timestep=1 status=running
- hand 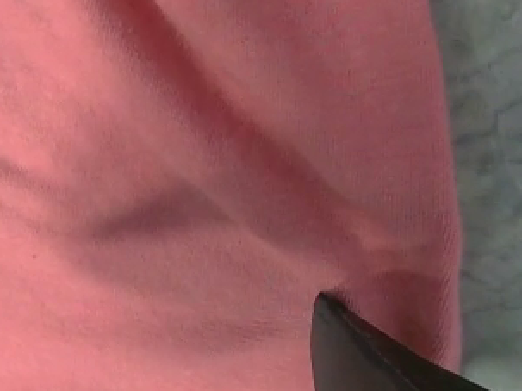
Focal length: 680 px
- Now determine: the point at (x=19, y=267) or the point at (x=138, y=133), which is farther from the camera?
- the point at (x=19, y=267)
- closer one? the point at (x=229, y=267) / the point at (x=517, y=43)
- the point at (x=517, y=43)
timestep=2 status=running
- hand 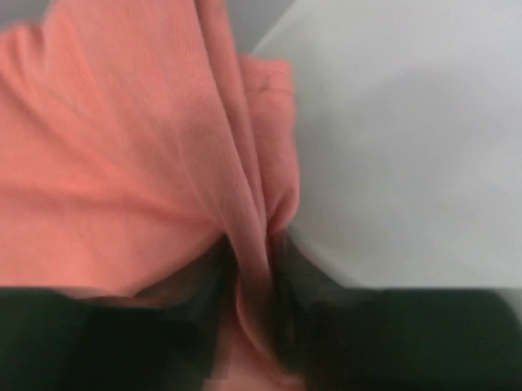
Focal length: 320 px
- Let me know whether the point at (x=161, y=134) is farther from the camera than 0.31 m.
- nope
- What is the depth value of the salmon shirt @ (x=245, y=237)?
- 0.119 m
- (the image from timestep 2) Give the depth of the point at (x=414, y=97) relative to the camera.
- 0.188 m
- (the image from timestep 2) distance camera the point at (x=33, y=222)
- 0.171 m
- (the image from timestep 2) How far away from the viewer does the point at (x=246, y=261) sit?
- 0.118 m
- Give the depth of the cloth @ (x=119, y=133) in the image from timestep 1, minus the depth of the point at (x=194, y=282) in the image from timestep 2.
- 0.066 m
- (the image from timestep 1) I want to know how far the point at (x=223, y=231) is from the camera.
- 0.153 m
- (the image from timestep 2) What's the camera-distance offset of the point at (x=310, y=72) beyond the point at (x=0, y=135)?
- 0.076 m
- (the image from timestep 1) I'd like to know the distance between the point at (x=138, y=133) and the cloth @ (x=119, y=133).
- 0.005 m
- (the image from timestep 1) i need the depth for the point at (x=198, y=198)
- 0.150 m
